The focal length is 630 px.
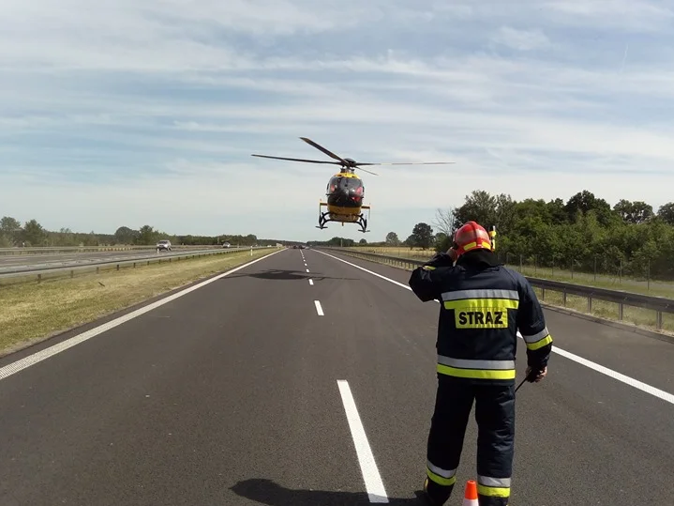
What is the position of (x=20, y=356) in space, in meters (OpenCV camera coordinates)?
(-4.71, 1.54, 9.60)

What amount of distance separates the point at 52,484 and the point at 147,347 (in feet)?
19.3

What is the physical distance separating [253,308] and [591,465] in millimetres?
12410

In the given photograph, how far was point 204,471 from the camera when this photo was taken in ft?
15.9

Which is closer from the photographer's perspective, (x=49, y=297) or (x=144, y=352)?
(x=144, y=352)

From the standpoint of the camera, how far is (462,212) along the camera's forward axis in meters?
70.2

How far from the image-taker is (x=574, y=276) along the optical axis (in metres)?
38.3

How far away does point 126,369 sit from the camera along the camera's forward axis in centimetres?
863

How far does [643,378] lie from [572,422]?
2817 millimetres

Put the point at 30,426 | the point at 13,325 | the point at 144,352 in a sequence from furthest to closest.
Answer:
the point at 13,325, the point at 144,352, the point at 30,426

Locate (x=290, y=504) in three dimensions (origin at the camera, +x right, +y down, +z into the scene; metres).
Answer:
(-0.31, 1.68, 4.25)

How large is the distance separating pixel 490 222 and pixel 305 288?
46.4 m

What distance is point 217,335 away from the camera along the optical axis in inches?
465

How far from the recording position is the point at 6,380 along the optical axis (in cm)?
791

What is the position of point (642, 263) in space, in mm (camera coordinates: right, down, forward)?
(18230, 618, 37110)

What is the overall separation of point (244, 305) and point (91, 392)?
9994mm

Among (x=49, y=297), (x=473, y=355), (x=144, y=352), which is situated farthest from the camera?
(x=49, y=297)

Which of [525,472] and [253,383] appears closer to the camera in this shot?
[525,472]

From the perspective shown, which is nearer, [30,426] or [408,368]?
[30,426]

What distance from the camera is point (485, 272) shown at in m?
4.20

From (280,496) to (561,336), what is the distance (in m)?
9.36

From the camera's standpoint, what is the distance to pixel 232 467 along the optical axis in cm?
493

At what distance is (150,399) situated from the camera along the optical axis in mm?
7036
